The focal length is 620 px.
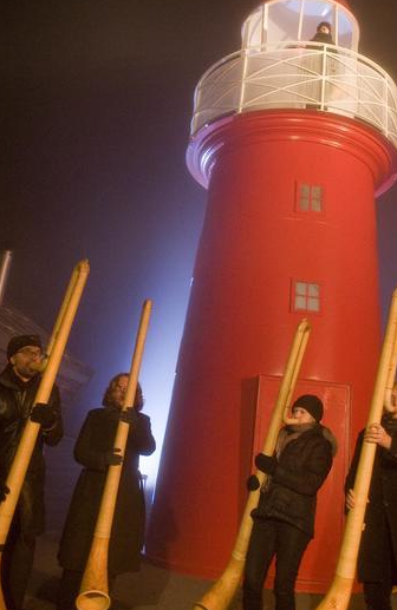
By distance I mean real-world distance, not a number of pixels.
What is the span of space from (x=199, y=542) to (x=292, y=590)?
4151mm

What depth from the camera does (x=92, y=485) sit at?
5473 mm

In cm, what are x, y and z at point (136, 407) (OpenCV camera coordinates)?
(-57, 94, 572)

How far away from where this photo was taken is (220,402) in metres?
9.28

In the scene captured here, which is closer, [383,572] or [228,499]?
[383,572]

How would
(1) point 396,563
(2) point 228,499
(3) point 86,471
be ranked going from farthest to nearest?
(2) point 228,499 > (3) point 86,471 > (1) point 396,563

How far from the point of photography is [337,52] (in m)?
10.4

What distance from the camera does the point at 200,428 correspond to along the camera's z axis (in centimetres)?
936

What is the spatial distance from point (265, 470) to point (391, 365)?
4.45ft

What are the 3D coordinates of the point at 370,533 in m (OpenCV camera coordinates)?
(1.25, 1.66, 4.59)

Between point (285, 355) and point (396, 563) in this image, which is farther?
point (285, 355)

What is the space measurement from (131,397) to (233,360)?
14.3 ft

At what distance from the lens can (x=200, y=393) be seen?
9.55 m

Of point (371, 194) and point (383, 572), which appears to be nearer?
point (383, 572)

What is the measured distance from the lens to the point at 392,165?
1088 cm

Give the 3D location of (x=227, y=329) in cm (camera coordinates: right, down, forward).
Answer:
(45, 38, 959)

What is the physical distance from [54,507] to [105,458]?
10735 mm

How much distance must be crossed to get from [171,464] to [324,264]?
3879 millimetres

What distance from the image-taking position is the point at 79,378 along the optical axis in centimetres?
1507

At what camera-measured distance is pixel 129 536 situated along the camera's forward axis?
545 cm

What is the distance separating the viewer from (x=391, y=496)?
181 inches

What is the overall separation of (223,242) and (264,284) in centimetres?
114

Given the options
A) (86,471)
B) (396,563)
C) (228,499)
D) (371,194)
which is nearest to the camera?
(396,563)
